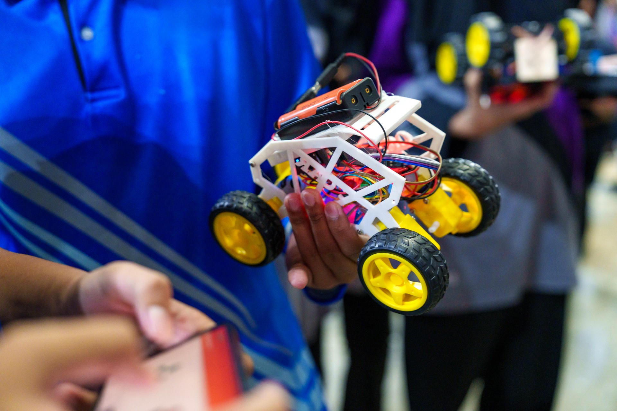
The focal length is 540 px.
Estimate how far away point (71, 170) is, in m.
0.47
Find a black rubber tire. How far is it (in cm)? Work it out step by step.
Position in the image: (414, 256)
Edges: (374, 235), (445, 291)
Size in pixels = sqrt((445 - 374)**2 + (291 - 235)**2) = 90 px
True size ~ 6.7 cm
Depth = focal length * true size / size in pixels = 540 * 6.7 / 90 = 40.2 cm
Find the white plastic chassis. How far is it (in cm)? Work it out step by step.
Position in the image: (339, 143)
Edges: (256, 183), (445, 134)
Size in pixels = sqrt((445 - 256)**2 + (183 - 134)**2) = 195 px
True size ~ 15.6 cm
Depth = focal length * true size / size in pixels = 540 * 15.6 / 195 = 43.2 cm
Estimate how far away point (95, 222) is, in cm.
48.3
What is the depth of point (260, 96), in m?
0.57
